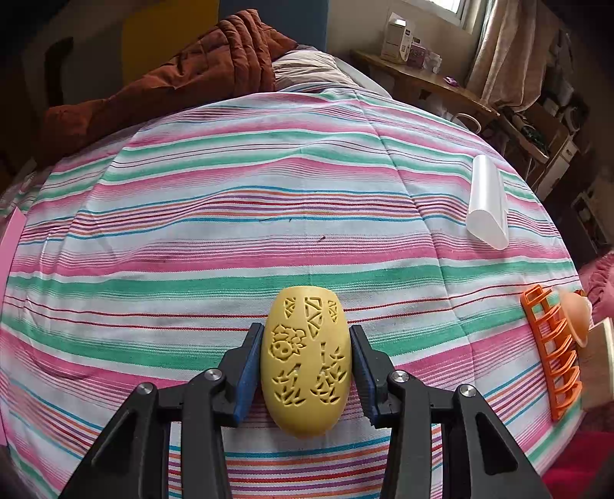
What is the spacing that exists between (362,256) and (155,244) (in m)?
0.15

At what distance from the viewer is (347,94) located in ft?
1.00

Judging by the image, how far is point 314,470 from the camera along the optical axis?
8.5cm

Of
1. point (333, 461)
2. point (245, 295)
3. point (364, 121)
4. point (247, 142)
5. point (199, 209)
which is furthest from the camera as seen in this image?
point (364, 121)

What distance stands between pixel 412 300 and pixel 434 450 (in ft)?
0.31

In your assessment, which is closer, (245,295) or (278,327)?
(278,327)

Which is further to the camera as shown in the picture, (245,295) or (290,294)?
(245,295)

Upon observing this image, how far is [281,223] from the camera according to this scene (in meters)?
0.16

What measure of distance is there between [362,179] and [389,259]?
0.281 feet

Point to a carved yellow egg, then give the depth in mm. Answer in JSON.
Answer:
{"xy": [306, 361], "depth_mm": 93}

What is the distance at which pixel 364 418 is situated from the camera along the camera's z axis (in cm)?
10.1

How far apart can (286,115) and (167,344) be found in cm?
27.6

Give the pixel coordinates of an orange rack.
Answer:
(553,353)

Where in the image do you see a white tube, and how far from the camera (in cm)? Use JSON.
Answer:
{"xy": [487, 204], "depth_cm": 16.7}

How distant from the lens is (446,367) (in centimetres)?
11.4

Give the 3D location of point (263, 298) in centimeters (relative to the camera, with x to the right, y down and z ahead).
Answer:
(-2.4, 1.8, 13.5)

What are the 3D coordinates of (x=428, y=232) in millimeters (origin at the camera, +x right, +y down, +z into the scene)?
(99, -29, 172)

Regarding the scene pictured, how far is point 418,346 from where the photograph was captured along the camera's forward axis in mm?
123

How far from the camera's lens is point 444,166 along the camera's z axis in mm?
231

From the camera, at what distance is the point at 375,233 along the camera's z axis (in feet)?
0.55
